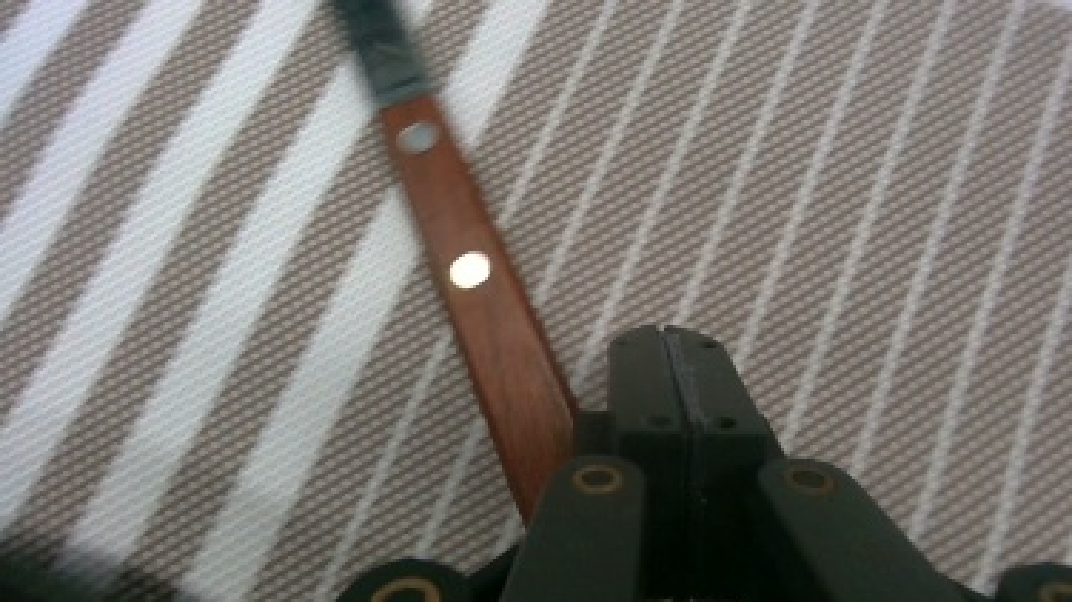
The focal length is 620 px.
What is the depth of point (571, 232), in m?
0.12
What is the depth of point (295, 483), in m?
0.11
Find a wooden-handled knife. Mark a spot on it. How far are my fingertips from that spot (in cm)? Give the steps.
Where the fingertips would meet: at (651, 389), depth: about 11.2 cm
Wooden-handled knife: at (480, 323), depth: about 10.2 cm
Ahead = object depth - fingertip depth = 10.2 - 11.2 = -1.0 cm
Right of the fingertips: about -2.9 cm
Down from the fingertips: about -1.2 cm
Total distance = sqrt(ahead^2 + right^2 + down^2) = sqrt((-1.0)^2 + (-2.9)^2 + (-1.2)^2) = 3.3 cm
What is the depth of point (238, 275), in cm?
11.8
